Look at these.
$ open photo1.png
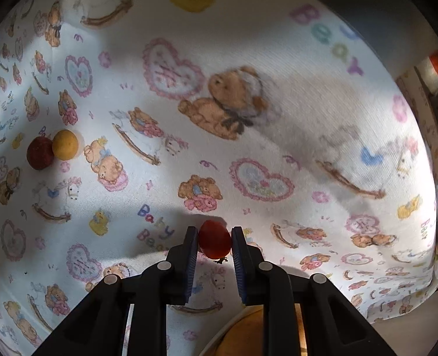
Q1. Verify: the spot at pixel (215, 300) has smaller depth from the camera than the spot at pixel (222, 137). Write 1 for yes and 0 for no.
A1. 0

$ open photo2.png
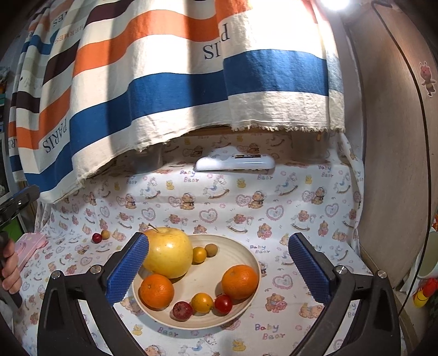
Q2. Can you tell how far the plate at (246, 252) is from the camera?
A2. Approximately 26.4 cm.

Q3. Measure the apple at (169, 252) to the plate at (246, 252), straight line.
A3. About 12.9 cm apart.

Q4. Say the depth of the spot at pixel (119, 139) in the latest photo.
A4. I'd estimate 26.3 cm.

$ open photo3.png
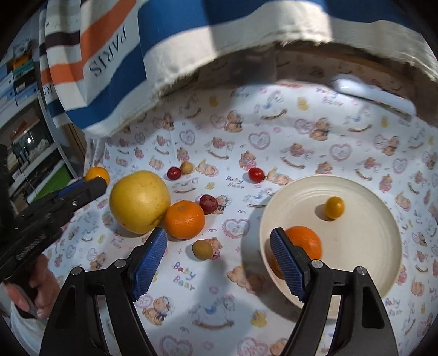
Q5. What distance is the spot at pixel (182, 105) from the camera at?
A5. Somewhere near 26.3 cm.

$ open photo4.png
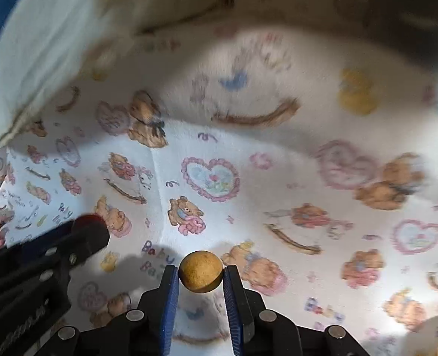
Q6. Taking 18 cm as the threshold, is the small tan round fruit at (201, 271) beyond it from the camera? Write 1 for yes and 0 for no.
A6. 0

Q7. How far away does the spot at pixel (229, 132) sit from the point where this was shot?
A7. About 10.8 cm.

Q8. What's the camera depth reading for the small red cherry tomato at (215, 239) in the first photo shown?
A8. That's 11.5 cm.

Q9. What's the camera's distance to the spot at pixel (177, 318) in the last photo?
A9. Close to 12.9 cm.

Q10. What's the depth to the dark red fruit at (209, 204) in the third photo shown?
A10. I'd say 22.8 cm.

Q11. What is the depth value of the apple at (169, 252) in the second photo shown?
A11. Its depth is about 21.0 cm.

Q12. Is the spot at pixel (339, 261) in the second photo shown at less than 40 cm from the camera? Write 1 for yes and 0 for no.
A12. 1

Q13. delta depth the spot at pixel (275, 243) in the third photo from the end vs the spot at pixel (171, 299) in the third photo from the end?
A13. Something like 12.9 cm.

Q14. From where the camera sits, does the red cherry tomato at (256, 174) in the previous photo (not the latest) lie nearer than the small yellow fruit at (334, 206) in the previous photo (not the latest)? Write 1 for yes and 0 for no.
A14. 0

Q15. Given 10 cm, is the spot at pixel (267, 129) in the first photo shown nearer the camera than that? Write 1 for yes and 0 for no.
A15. 1

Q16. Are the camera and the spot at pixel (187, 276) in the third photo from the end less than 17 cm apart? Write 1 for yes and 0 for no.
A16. 0

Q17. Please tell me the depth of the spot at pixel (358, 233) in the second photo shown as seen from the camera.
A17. About 24.9 cm.

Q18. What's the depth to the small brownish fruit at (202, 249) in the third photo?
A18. Approximately 17.6 cm.

